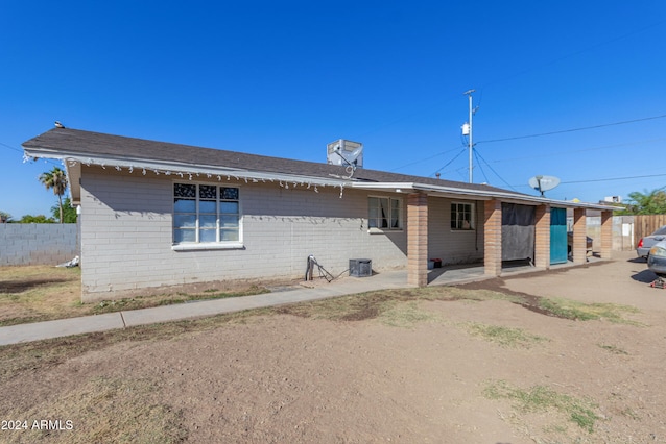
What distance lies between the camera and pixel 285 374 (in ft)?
12.2

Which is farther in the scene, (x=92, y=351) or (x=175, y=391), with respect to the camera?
(x=92, y=351)

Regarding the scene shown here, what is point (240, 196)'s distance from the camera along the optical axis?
887 cm

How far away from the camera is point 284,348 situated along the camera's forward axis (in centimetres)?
452

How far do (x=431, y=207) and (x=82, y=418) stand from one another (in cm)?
1250

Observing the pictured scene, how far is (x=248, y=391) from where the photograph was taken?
331cm

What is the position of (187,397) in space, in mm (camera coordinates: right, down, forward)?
(-1384, 1672, 3164)

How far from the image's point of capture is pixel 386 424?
9.13 feet

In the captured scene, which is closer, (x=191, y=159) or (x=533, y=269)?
(x=191, y=159)

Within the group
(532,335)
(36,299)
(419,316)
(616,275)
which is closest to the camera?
(532,335)

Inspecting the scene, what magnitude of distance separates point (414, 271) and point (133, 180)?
737 cm

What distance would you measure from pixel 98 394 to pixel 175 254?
201 inches

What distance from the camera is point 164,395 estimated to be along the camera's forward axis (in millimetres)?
3183

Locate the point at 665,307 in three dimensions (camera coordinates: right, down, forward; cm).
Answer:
(691, 179, 691)

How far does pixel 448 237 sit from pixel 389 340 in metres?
10.1

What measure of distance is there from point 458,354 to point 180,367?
11.3 feet

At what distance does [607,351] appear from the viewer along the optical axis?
448 cm

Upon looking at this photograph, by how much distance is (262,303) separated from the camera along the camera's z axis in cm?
714

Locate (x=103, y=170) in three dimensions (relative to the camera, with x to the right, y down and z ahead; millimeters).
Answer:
(-4863, -1097, 7073)

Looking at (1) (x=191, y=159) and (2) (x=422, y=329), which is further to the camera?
(1) (x=191, y=159)

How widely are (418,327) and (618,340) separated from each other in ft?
9.48

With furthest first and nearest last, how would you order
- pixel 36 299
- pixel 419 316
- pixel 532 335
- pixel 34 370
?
pixel 36 299
pixel 419 316
pixel 532 335
pixel 34 370

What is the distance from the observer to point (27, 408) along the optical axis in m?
2.94
